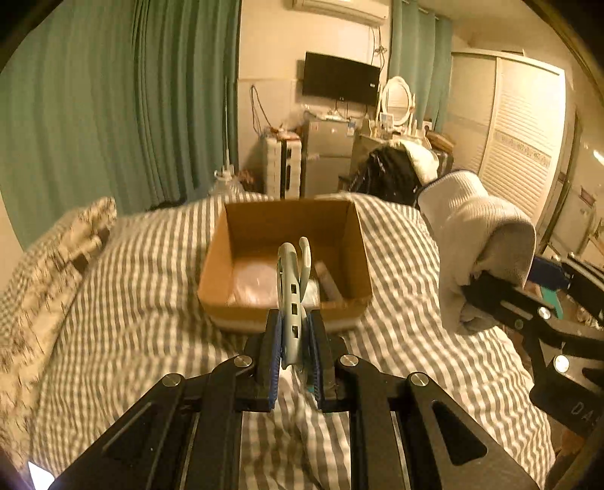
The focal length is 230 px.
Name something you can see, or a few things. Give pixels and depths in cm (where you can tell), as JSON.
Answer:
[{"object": "grey-and-white checked cover", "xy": [132, 301], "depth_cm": 31.2}, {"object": "clear plastic lid", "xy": [251, 280]}, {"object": "open cardboard box", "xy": [251, 315], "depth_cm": 27.9}, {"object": "patterned pillow", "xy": [45, 271]}]

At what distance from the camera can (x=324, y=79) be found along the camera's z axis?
1595 millimetres

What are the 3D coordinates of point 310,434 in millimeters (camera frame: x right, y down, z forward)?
(19, 194, 200)

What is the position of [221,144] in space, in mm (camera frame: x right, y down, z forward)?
(-665, -1052, 1899)

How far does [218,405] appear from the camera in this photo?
0.054m

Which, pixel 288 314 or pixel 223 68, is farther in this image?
pixel 223 68

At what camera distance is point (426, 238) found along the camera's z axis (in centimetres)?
41.6

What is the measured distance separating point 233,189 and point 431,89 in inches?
92.64

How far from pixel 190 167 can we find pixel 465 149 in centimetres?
285.6

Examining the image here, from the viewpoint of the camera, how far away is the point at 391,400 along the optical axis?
6.1 cm

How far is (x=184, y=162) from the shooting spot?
1.879 m

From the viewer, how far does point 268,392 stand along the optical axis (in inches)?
2.55

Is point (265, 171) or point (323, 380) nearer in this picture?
point (323, 380)

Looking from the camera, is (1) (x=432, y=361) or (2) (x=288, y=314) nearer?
(2) (x=288, y=314)

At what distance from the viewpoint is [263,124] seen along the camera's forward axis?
1832mm

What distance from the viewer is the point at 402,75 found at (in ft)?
5.236

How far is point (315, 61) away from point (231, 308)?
214.8cm

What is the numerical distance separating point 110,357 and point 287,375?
0.284 metres
